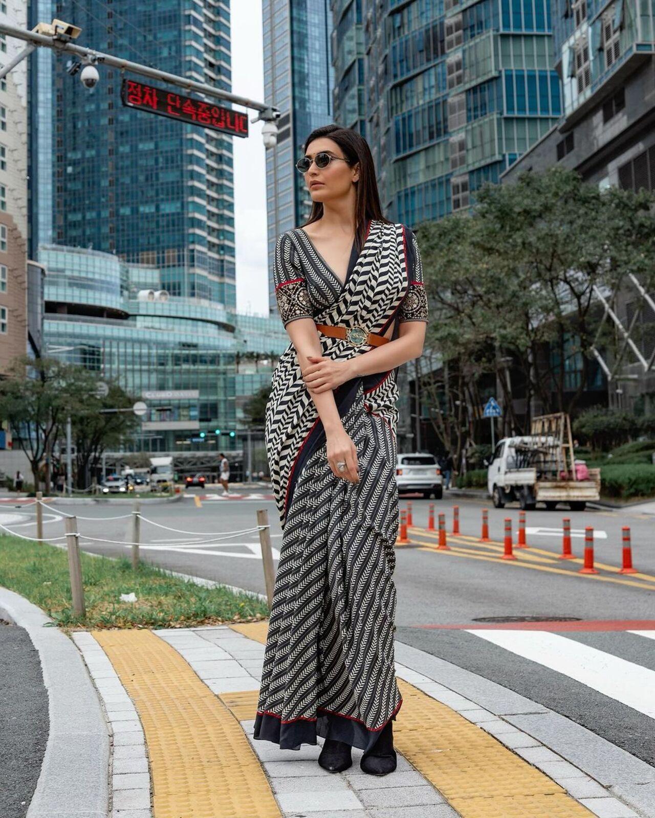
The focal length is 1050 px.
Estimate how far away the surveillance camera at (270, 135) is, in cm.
1518.0
